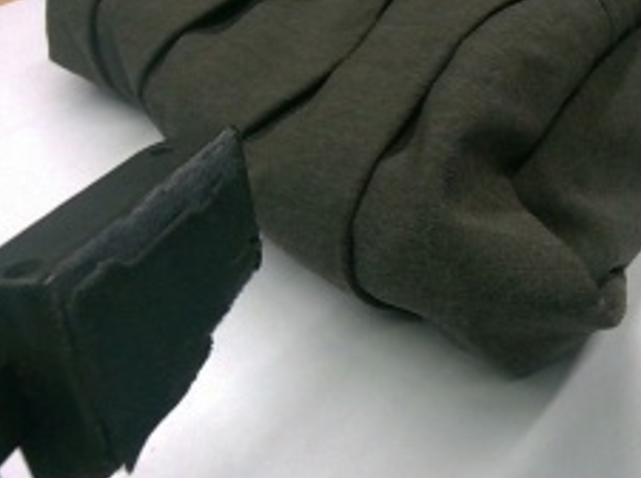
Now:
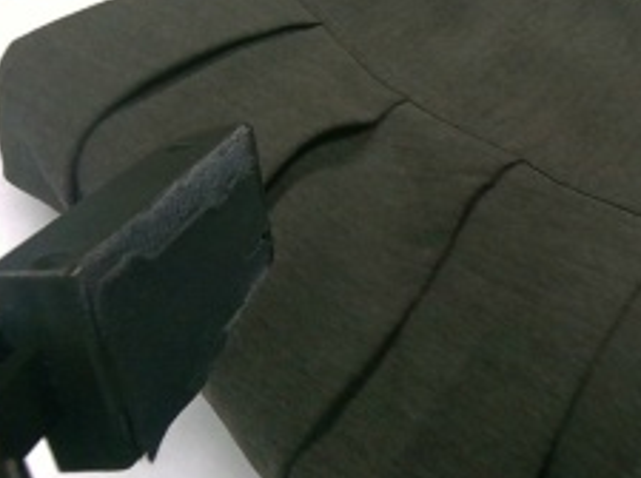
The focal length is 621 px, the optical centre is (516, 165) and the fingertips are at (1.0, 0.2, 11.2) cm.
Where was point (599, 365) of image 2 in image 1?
[469, 38]
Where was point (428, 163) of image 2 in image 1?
out of view
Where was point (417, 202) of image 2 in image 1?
[355, 9]
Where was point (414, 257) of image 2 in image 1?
[347, 37]
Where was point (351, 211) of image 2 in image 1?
[305, 23]
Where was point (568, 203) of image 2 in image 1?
out of view
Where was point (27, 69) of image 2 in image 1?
out of view
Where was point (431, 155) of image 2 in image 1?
out of view
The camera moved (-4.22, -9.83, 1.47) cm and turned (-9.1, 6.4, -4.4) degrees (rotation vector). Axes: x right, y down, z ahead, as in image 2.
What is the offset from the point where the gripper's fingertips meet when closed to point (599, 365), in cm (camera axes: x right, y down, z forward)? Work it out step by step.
Match in image 1: (469, 38)
Lens distortion: small
With the camera's turn undone = (469, 38) rotated by (9.1, -6.4, 4.4) degrees = (409, -78)
Shift in y = -78 - 365 = -443 px
Pixels from centre = -78 - 165 = -243 px
Depth = (focal length * move down - pixels from centre * move ahead) / shift = (621 * (-9.83) - (-243) * 1.47) / (-443) = (-6104.43 - (-357.21)) / (-443) = -5747.22 / (-443) = 13.0 cm
Right of the camera = (x - centre x) * depth / focal length = (599 - 516) * 13.0 / 621 = 1.7 cm
Down from the camera = (y - centre y) * depth / focal length = (365 - 165) * 13.0 / 621 = 4.2 cm
Offset = (right, down, depth) - fingertips = (1.7, 4.2, 13.0) - (1.0, 0.2, 11.2) = (0.7, 4.0, 1.8) cm
Between the fingers? no
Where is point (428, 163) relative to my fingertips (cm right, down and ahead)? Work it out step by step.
Match in image 1: out of view, so can't triangulate
Depth by eye ~ 17.8 cm
Right of the camera = (x - centre x) * depth / focal length = (428 - 516) * 17.8 / 621 = -2.5 cm
Down from the camera = (y - centre y) * depth / focal length = (163 - 165) * 17.8 / 621 = -0.1 cm
Offset = (right, down, depth) - fingertips = (-2.5, -0.1, 17.8) - (1.0, 0.2, 11.2) = (-3.5, -0.3, 6.6) cm
Between the fingers? no
